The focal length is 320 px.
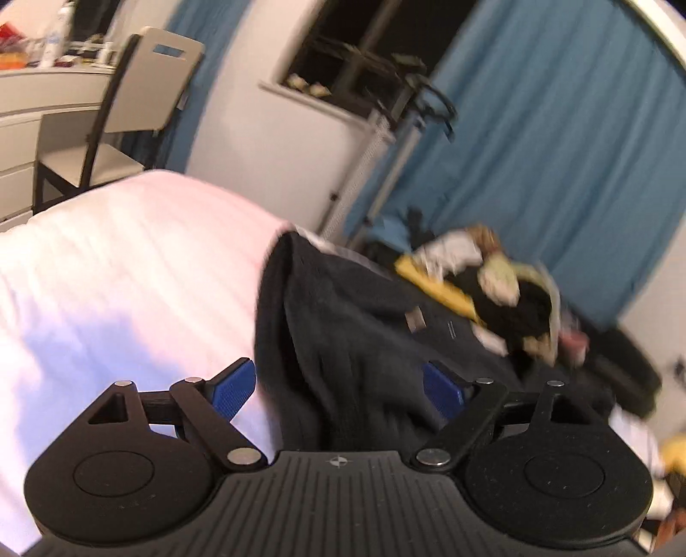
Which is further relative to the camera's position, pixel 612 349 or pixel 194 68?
pixel 612 349

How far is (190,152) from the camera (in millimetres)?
1477

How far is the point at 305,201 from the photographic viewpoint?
5.002 ft

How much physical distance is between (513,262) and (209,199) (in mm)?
1462

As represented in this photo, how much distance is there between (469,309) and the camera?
105.0cm

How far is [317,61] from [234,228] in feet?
4.563

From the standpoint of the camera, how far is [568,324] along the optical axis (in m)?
1.326

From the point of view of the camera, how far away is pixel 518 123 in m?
1.150

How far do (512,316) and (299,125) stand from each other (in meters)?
1.226

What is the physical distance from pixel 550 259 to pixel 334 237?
1.102m

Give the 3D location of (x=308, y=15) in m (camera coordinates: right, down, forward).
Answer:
(-0.148, -1.298, 1.123)

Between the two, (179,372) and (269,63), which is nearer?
(179,372)

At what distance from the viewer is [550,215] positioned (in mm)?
1312

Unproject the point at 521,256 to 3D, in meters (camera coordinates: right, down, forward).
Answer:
(0.916, -0.158, 1.433)

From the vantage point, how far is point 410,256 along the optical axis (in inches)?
47.26

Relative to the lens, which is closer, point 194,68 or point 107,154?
point 194,68

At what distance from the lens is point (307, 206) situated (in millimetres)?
1533

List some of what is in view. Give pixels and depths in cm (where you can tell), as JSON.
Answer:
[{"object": "pale pink bed", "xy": [129, 274], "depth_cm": 27.4}, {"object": "metal stand", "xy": [386, 142], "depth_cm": 107.3}, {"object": "chair", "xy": [142, 107], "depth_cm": 73.8}, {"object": "dark grey garment", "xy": [343, 326]}, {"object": "desk", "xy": [43, 99]}]
